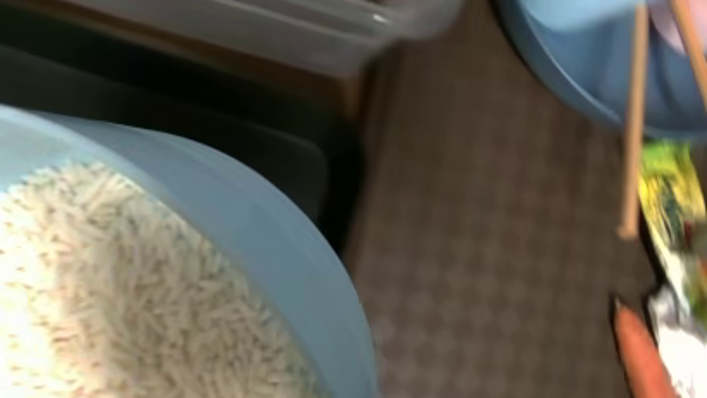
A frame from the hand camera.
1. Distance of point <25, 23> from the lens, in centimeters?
25.2 cm
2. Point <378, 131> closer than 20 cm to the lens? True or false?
false
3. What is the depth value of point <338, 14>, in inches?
8.0 in
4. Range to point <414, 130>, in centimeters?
30.0 cm
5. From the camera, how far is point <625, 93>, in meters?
0.322 m
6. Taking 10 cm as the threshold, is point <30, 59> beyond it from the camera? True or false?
true
